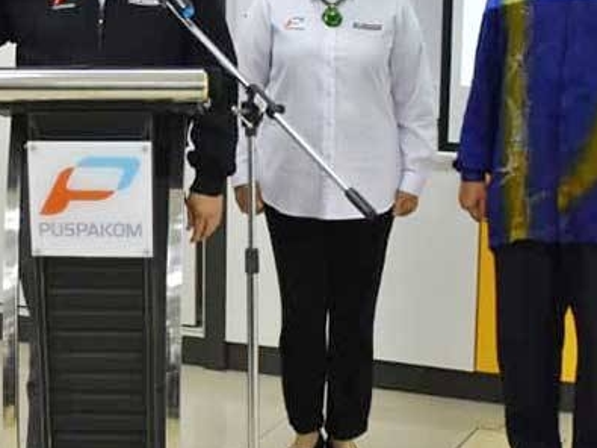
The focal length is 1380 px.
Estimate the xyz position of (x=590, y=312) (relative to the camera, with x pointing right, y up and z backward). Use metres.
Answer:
(0.70, -0.21, -3.49)

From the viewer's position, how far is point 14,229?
2.69 m

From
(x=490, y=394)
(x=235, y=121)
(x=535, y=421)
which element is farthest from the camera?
(x=490, y=394)

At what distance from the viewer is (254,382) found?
8.52 ft

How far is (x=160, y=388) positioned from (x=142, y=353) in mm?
79

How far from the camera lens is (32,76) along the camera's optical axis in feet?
8.41

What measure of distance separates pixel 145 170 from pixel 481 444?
1.86m

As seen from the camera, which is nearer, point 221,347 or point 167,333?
point 167,333

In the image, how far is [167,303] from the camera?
2.77 metres

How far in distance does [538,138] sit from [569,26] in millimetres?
274

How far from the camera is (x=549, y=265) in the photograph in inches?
139

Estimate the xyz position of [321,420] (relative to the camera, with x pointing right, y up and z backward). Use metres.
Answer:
(0.06, -0.53, -3.83)

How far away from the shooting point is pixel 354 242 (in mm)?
3596

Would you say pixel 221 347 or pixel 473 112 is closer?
pixel 473 112

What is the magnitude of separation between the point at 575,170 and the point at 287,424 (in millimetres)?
1318

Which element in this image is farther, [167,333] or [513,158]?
[513,158]

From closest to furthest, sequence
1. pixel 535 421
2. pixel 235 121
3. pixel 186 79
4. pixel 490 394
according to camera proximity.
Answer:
1. pixel 186 79
2. pixel 235 121
3. pixel 535 421
4. pixel 490 394

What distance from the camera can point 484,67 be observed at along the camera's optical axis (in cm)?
349

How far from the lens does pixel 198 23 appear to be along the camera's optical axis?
118 inches

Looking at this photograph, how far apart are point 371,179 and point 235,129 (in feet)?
2.08

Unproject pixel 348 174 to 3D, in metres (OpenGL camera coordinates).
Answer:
(0.12, 0.12, -3.55)

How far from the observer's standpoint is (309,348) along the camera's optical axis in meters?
3.70

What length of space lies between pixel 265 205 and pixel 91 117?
996 mm
